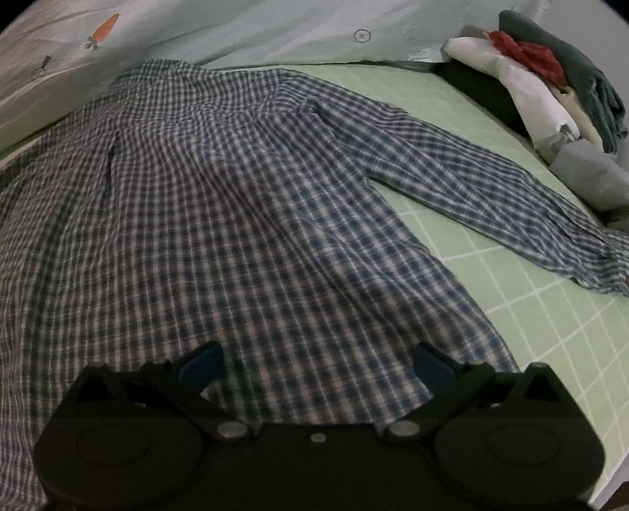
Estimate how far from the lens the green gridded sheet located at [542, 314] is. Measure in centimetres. 17.4 cm.
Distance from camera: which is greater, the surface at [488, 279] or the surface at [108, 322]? The surface at [488, 279].
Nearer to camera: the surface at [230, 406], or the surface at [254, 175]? The surface at [230, 406].
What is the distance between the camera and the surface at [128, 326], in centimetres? 15.0 cm.
